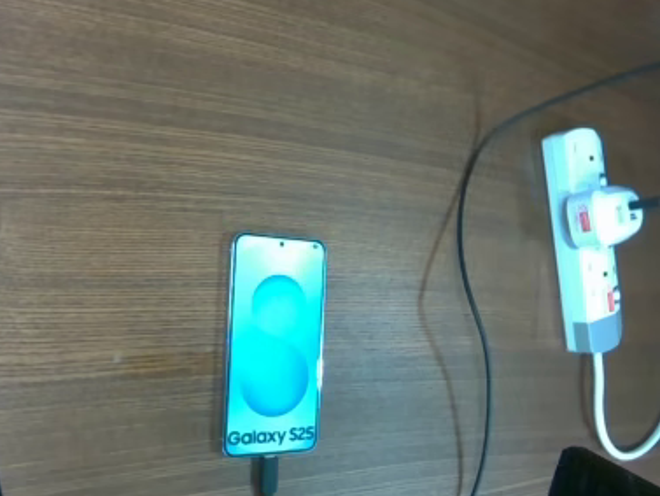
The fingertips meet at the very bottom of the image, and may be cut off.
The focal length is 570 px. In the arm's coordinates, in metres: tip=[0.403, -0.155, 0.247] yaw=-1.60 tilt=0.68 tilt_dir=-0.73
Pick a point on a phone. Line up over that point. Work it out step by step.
Phone: at (275, 283)
Going straight down, the gripper lands at: (67, 350)
Error right in the picture ≈ 0.130 m
Error up in the picture ≈ 0.043 m
Picture right, in the arm's axes = (cos(yaw), sin(yaw)) = (cos(-1.60), sin(-1.60)) = (-0.029, -1.000)
Picture up, in the arm's axes = (-sin(yaw), cos(yaw)) = (1.000, -0.029)
Move = error right · picture right + error up · picture up = 0.130 · (-0.029, -1.000) + 0.043 · (1.000, -0.029) = (0.039, -0.131) m
Goal = tip + move = (0.403, -0.155) + (0.039, -0.131) = (0.442, -0.286) m
Distance to move = √(0.039² + (-0.131)²) = 0.137 m
Lined up before moving (within 0.02 m)? 0.137 ≥ 0.02, so no
